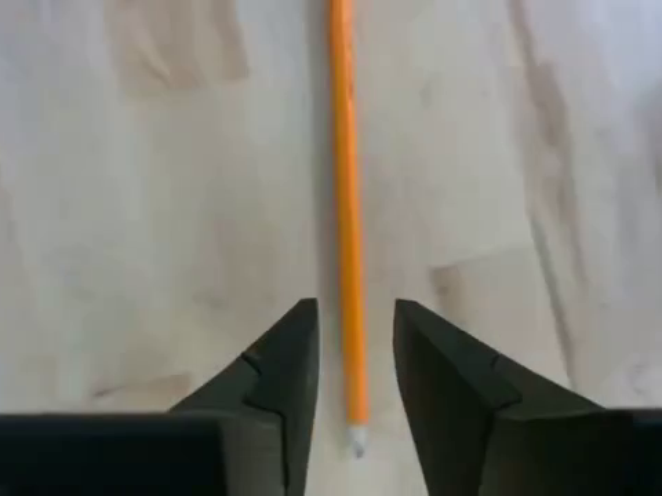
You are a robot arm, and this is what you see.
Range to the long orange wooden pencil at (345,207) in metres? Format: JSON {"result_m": 0.150}
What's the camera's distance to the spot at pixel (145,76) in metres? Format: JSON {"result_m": 0.143}
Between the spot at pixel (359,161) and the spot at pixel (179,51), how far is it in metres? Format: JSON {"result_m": 0.069}
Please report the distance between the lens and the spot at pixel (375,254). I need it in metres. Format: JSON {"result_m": 0.154}
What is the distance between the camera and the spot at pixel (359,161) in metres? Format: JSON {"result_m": 0.153}
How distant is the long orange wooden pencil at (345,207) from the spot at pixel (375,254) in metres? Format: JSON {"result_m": 0.019}
